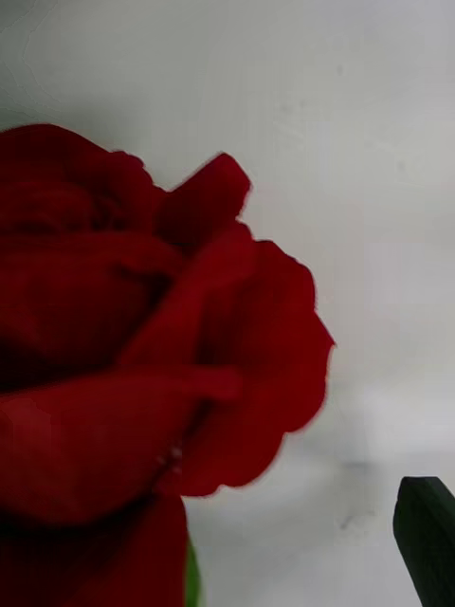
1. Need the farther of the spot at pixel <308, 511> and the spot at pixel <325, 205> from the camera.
the spot at pixel <308, 511>
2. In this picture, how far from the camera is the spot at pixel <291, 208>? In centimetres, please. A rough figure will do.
around 9 centimetres
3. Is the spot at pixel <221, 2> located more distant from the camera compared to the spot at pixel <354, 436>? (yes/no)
no
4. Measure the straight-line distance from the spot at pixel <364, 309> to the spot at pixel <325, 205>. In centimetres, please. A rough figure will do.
around 3 centimetres
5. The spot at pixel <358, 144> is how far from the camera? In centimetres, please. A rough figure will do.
around 9 centimetres
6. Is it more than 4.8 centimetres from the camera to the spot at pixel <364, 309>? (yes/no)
yes
